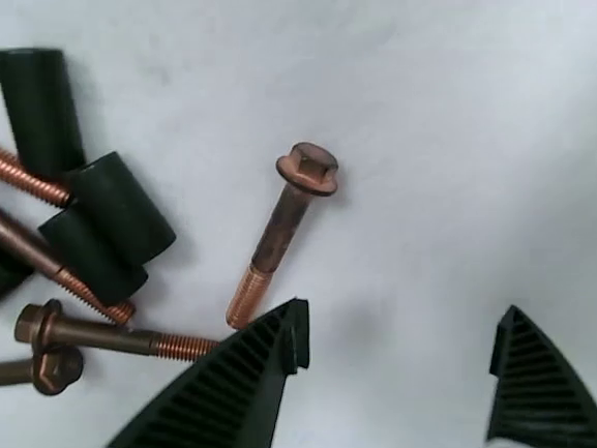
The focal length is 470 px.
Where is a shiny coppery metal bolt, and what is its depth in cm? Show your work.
Location: (54, 369)
Endpoints: (36, 353), (48, 395)
Size in pixels = √((48 - 36)² + (395 - 353)²) = 44 px
True size ≈ 1.7 cm
Depth = focal length · true size / size in pixels = 470 · 1.7 / 44 = 18.2 cm
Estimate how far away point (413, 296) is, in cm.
18.3
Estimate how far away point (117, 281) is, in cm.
15.8
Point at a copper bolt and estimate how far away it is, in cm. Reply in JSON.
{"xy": [54, 193], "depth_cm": 15.3}
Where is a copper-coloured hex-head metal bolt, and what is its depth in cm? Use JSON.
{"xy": [308, 170], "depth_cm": 14.5}
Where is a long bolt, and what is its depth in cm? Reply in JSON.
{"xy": [17, 238], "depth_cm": 15.7}
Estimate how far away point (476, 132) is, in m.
0.157
